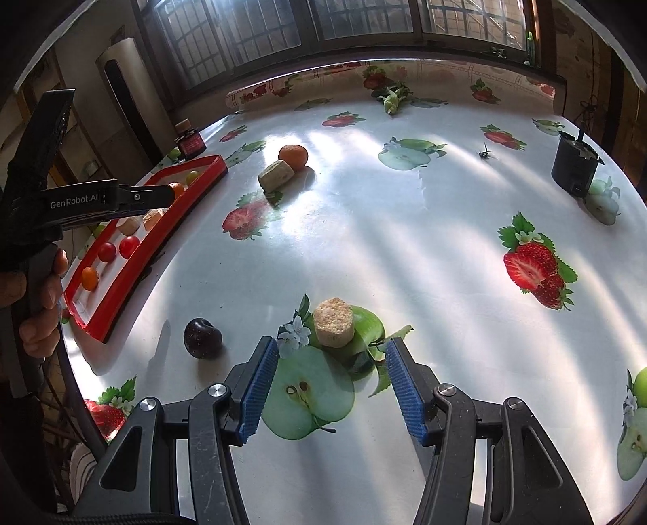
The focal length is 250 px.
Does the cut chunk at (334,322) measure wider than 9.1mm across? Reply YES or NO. YES
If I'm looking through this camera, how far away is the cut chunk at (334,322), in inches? About 5.3in
